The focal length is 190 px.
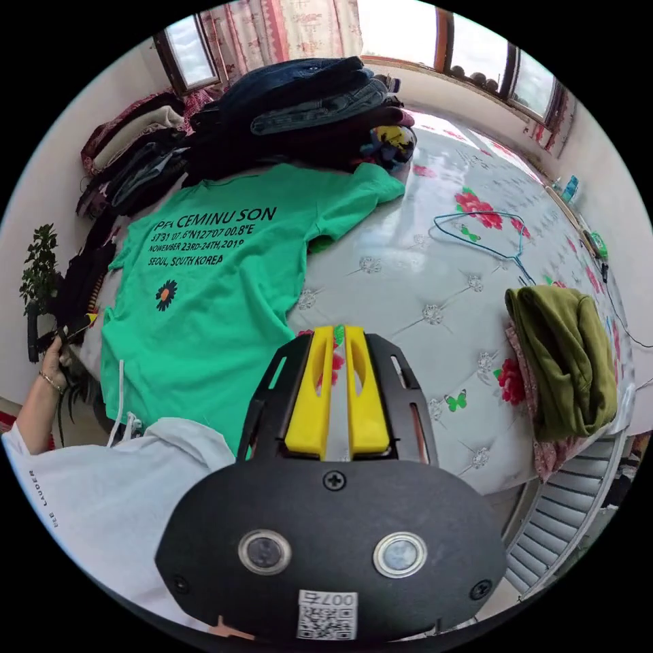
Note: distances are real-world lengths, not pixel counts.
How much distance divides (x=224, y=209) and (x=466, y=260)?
0.584 m

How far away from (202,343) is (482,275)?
21.70 inches

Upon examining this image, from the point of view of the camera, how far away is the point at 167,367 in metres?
0.287

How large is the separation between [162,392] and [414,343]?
46.2 centimetres

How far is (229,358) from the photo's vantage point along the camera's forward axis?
278 millimetres

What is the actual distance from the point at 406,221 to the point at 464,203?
24.2 centimetres

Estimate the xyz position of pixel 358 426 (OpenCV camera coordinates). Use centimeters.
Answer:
(1.1, 3.4, 6.4)

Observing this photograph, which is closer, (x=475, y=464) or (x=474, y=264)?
(x=475, y=464)

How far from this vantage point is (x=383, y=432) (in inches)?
2.42

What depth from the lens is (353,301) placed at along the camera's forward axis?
0.980ft

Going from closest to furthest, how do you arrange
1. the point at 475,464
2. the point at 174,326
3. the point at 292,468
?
1. the point at 292,468
2. the point at 475,464
3. the point at 174,326

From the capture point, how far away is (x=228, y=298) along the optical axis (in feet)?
1.014

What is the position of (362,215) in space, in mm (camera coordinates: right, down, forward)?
(69, -228, 328)

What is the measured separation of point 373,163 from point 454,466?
2.178 feet

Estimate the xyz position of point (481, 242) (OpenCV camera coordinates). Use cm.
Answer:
(36.3, -21.1, 32.8)

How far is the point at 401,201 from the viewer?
0.367 m

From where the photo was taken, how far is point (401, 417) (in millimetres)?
65

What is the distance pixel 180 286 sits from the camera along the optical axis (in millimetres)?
331

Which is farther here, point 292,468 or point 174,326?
point 174,326

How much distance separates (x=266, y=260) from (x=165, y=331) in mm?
252

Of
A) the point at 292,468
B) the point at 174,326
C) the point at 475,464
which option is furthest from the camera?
the point at 174,326

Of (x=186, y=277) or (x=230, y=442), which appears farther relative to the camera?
(x=186, y=277)

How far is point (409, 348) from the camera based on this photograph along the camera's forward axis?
27.2 cm
